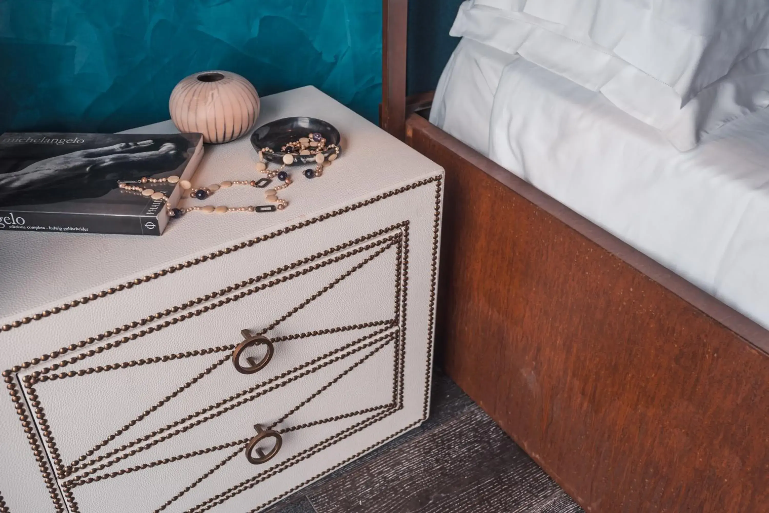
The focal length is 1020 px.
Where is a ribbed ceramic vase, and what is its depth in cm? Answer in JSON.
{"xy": [214, 105], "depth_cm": 136.7}
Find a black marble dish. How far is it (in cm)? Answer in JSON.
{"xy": [292, 134], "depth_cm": 142.9}
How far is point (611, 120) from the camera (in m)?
1.341
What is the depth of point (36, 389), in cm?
116.0
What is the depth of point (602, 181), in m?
1.336
